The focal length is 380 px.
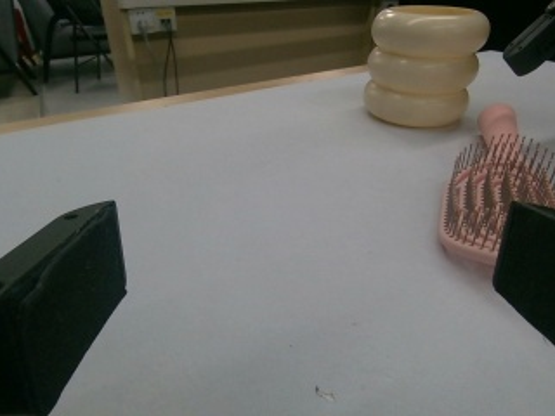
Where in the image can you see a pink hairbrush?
[509, 189]

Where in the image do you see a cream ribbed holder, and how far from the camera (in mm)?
(422, 70), 332 mm

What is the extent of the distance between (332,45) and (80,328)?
1957 mm

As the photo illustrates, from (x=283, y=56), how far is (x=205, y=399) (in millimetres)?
1778

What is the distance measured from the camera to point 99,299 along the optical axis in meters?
0.082

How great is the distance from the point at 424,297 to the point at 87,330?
0.155 meters

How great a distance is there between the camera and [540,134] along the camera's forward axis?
0.359 m

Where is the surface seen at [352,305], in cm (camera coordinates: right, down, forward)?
(3.6, 4.7, 17.9)

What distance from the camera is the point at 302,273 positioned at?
0.198 m

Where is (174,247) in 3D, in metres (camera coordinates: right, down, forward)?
(-0.059, 0.022, 0.215)

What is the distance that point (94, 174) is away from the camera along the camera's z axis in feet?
0.951

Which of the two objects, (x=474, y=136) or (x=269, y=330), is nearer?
(x=269, y=330)

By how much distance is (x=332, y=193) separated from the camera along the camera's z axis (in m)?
0.267

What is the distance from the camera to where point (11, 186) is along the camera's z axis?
274mm

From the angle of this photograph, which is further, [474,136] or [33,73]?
[33,73]

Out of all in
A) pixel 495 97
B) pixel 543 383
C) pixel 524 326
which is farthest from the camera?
pixel 495 97

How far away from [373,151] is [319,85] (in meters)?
0.203

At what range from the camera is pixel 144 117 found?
0.400 metres

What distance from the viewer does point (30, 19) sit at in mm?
2753
